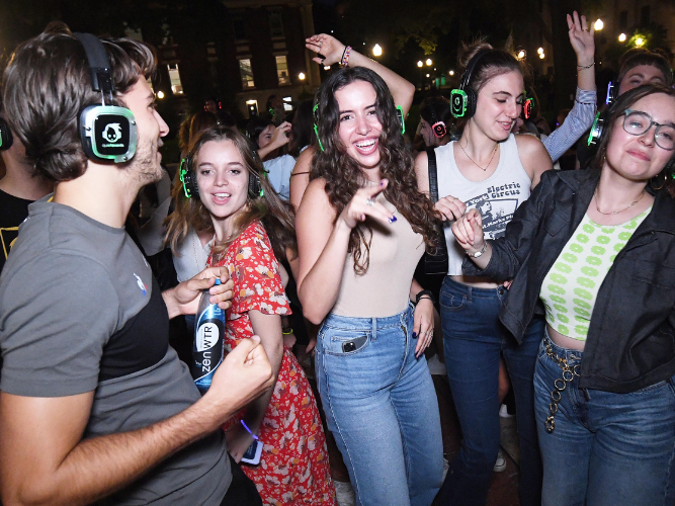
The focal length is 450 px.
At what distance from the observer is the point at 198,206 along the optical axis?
2866mm

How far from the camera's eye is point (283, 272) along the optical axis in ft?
8.32

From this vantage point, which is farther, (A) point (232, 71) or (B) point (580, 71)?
(A) point (232, 71)

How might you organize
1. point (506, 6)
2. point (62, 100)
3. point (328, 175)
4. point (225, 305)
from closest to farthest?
point (62, 100)
point (225, 305)
point (328, 175)
point (506, 6)

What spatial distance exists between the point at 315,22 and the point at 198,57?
19433mm

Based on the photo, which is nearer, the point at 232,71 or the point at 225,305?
the point at 225,305

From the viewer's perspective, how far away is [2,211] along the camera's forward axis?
250 centimetres

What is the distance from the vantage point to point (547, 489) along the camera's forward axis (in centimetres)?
205

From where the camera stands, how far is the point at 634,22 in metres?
39.7

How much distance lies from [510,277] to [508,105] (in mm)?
1030

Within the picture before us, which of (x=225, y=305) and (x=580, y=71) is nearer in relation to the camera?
(x=225, y=305)

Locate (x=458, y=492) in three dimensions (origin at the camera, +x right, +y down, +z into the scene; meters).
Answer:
(0.70, 1.36, 2.52)

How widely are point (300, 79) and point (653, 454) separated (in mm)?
41096

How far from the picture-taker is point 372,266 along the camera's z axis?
81.7 inches

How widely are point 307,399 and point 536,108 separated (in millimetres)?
5282

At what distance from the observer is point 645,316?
5.78 ft

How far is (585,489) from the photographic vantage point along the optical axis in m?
2.02

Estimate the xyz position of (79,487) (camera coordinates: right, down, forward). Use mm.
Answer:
(-625, 571, 1148)

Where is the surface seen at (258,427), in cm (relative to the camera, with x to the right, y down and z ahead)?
(-38, 86, 225)

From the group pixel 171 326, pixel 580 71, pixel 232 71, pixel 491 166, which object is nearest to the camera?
pixel 491 166

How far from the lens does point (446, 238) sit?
2.50 m

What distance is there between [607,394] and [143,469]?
1.75m

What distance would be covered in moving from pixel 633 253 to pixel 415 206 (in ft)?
3.18
